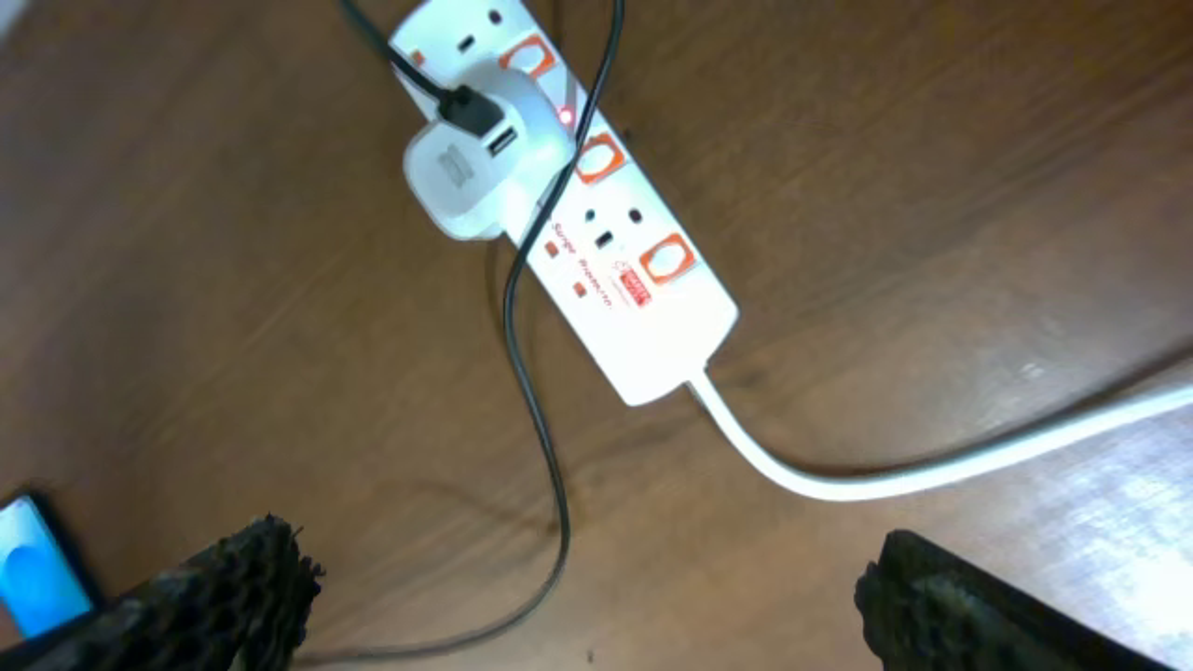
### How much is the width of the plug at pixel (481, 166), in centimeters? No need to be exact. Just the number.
7

